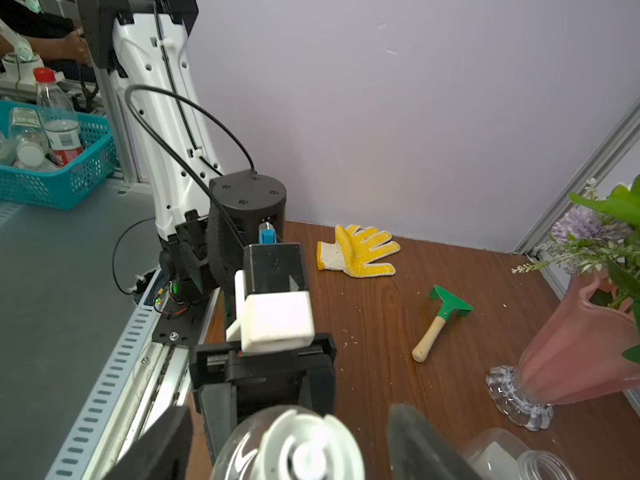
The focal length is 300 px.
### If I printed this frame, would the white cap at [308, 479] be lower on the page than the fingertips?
yes

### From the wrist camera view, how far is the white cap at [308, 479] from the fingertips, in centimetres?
1.8cm

